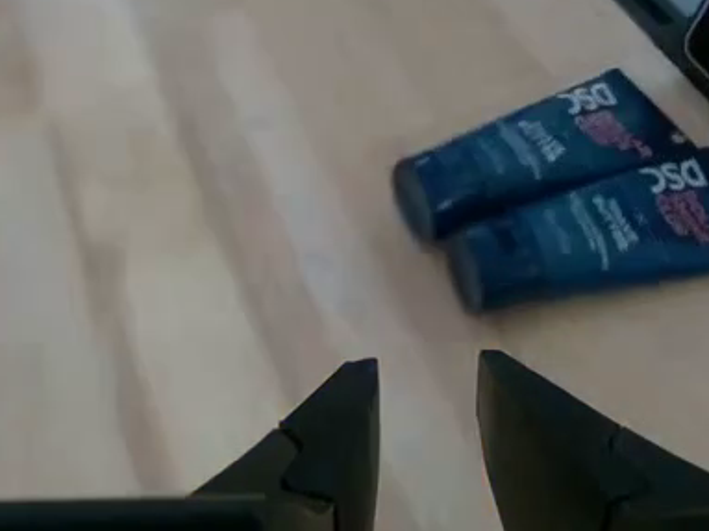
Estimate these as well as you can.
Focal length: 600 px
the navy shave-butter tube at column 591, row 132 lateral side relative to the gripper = Right
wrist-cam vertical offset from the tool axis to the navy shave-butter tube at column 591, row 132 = Up: 29 mm
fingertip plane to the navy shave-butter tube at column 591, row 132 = 110 mm
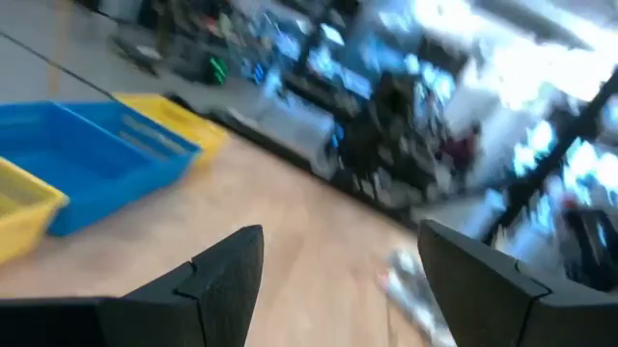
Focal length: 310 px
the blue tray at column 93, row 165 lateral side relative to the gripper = Left
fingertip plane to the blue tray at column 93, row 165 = 246 mm
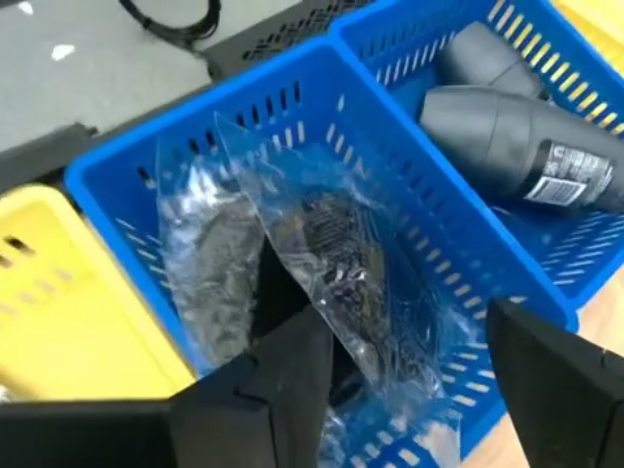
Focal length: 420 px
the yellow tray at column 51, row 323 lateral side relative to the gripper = Left
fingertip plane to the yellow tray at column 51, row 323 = 47 mm
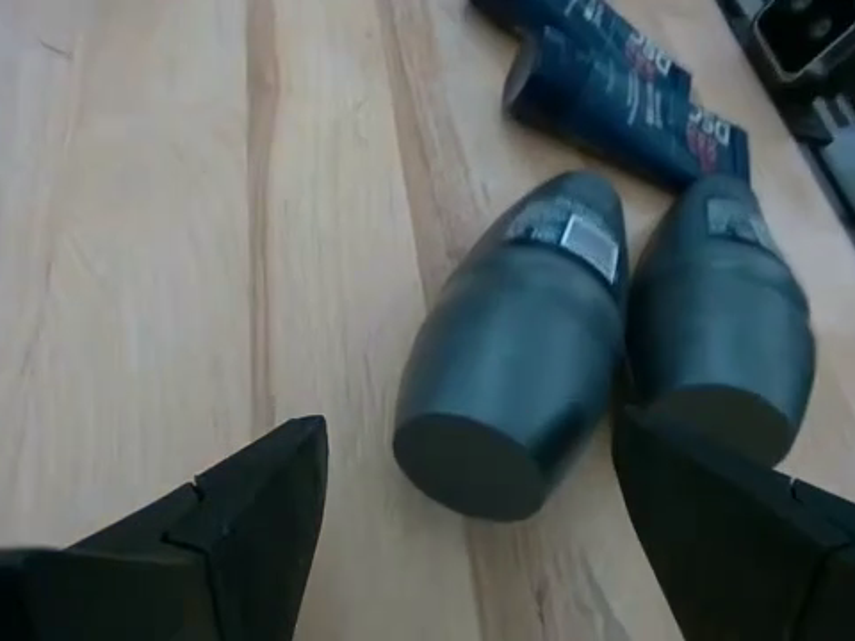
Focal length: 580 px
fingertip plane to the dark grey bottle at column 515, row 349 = 9 mm
